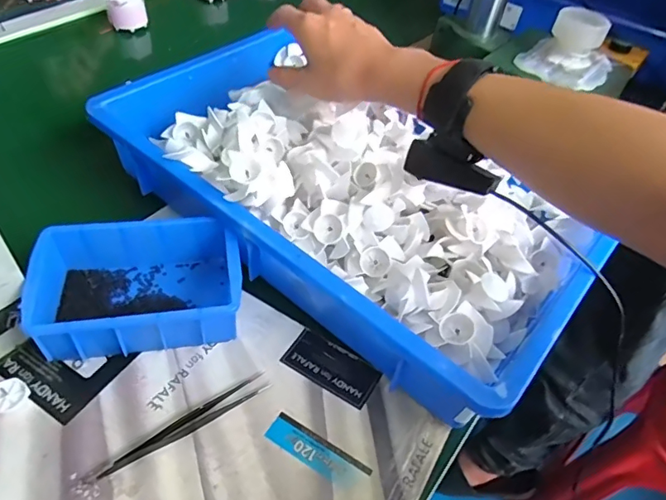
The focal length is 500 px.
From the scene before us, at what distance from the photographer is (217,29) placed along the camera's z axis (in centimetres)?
85.0

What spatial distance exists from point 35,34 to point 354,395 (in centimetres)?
68.1

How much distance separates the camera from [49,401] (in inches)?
13.78

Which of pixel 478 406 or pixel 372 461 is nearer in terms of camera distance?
pixel 478 406

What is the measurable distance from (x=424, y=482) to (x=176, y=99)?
0.43m

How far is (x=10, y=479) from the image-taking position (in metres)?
0.32

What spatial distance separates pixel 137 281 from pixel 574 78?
543 millimetres

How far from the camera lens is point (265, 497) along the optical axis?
1.061ft

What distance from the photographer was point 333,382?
38.4 centimetres

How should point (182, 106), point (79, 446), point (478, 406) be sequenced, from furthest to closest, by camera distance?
point (182, 106) > point (79, 446) > point (478, 406)

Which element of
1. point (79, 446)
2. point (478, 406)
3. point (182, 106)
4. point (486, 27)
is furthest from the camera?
point (486, 27)

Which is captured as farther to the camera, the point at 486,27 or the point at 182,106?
the point at 486,27

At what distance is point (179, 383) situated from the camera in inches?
14.56

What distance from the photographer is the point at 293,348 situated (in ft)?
1.31

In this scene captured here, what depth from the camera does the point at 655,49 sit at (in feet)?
2.35

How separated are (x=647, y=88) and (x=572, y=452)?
63.8 centimetres

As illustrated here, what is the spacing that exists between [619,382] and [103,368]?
70.1cm

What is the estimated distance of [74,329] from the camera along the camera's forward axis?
0.34 metres

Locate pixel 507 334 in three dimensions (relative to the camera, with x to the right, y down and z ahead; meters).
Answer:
(0.132, 0.063, 0.380)

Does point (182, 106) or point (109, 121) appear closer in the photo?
point (109, 121)

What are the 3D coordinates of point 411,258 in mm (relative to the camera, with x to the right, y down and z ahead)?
(65, 7, 417)

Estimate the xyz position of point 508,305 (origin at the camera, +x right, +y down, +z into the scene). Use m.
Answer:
(0.132, 0.041, 0.379)

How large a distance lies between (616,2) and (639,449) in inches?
31.31
